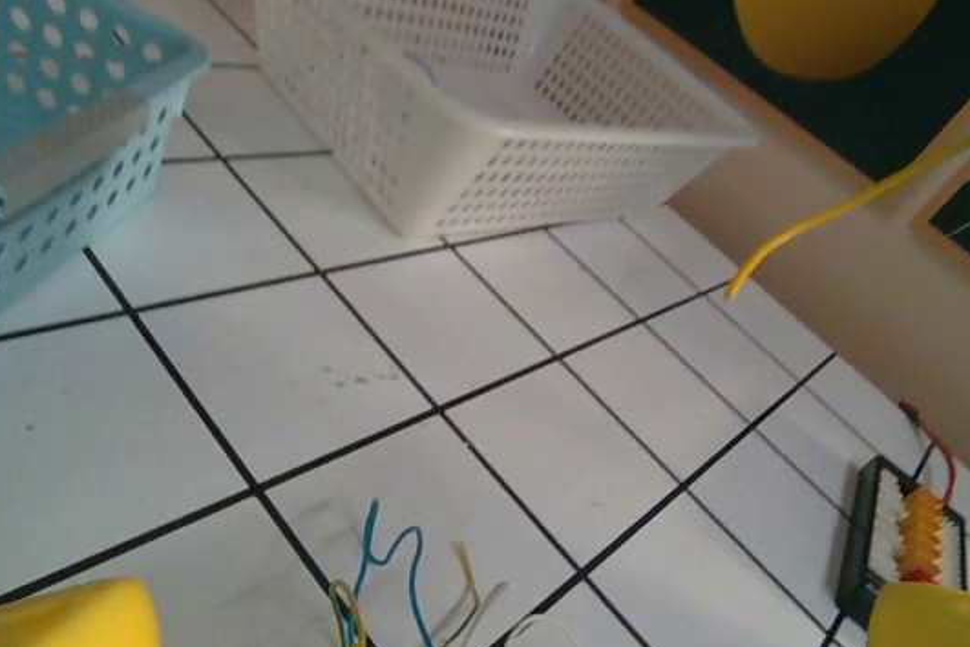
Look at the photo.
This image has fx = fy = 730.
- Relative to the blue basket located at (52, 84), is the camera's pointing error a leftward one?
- No.
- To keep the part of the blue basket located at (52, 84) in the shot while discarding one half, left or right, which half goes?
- Right.
